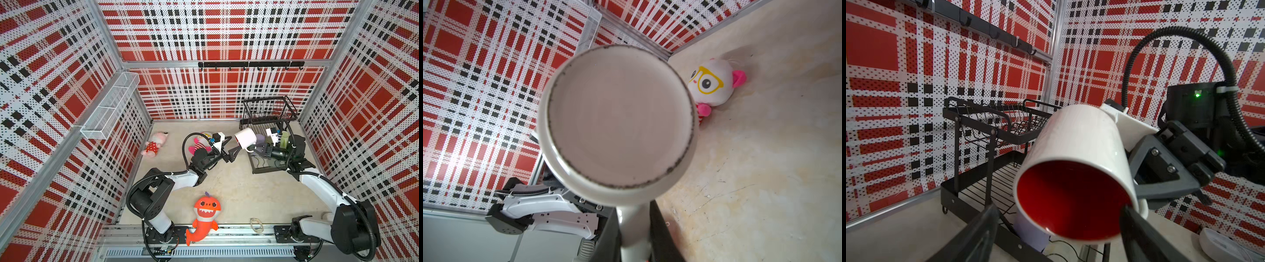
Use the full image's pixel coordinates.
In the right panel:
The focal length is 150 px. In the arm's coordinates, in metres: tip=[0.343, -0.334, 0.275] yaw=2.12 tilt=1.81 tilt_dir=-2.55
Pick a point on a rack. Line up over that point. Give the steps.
Rack: pixel (972, 123)
Spot straight below the gripper: (1058, 212)
Gap right in the image ≈ -0.168 m
Gap up in the image ≈ 0.202 m
Image right, in the arm's axes = (cos(yaw), sin(yaw)) = (cos(2.12), sin(2.12)) = (-0.522, 0.853)
Image up, in the arm's axes = (-sin(yaw), cos(yaw)) = (-0.853, -0.522)
Move = gap right · image right + gap up · image up = -0.168 · (-0.522, 0.853) + 0.202 · (-0.853, -0.522) = (-0.085, -0.249) m
Goal = tip + move = (0.343, -0.334) + (-0.085, -0.249) = (0.258, -0.583) m
Length of the move = √((-0.085)² + (-0.249)²) = 0.263 m
Already lined up (within 0.02 m)? 0.263 ≥ 0.02, so no
